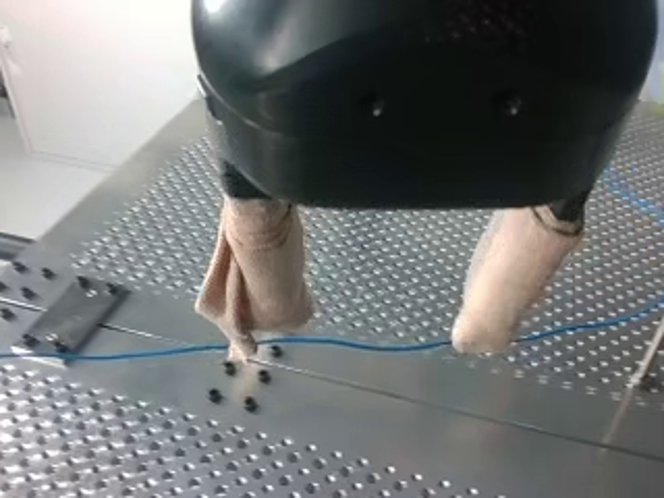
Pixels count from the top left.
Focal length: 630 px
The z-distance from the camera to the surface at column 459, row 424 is 0.49 m.
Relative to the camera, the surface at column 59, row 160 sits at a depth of 2.07 m.
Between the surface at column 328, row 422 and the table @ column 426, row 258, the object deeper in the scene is the table @ column 426, row 258.
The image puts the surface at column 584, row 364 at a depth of 0.55 m.
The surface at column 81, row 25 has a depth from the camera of 1.74 m.
